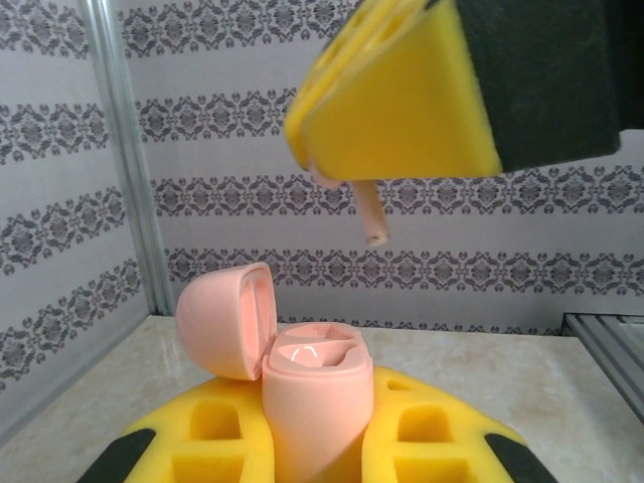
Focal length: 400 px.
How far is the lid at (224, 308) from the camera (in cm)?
7.3
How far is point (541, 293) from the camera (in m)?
0.635
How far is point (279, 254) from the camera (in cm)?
70.9
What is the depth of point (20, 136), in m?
0.511
